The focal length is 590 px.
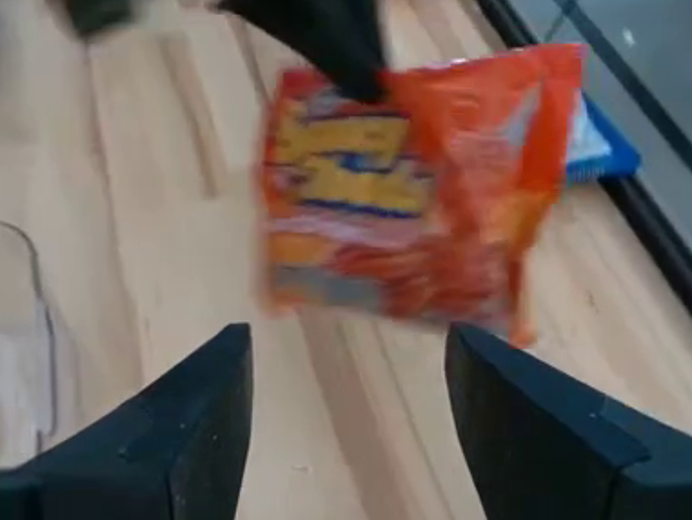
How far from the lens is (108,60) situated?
0.519 metres

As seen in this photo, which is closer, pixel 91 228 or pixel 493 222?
pixel 493 222

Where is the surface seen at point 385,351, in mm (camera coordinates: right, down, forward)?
(26, 62, 408)

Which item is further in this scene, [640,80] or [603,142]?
[640,80]

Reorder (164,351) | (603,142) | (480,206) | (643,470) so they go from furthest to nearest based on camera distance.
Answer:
1. (603,142)
2. (164,351)
3. (480,206)
4. (643,470)

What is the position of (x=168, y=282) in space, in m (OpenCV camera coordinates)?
(-0.128, 0.016, 0.415)

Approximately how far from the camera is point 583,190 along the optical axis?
498 millimetres

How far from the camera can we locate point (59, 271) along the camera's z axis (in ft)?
1.344

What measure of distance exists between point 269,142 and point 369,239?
0.064 metres

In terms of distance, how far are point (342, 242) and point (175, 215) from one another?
236 millimetres

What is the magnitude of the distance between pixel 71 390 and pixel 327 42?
0.910 ft

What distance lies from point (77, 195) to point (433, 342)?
11.47 inches

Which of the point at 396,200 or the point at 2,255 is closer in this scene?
the point at 396,200

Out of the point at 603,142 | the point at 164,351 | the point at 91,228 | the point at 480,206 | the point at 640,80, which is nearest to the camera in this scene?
the point at 480,206

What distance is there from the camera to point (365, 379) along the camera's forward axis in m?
0.397

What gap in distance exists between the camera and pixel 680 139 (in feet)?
5.615

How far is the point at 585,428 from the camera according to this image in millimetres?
70

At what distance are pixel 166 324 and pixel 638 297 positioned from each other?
34.4cm

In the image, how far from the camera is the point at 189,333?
0.398 metres

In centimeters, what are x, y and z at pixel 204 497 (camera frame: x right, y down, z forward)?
(-1.7, 2.8, 6.9)

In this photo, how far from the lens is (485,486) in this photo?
0.094 m

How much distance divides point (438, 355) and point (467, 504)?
3.73 inches

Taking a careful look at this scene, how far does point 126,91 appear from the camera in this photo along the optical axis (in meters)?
0.502
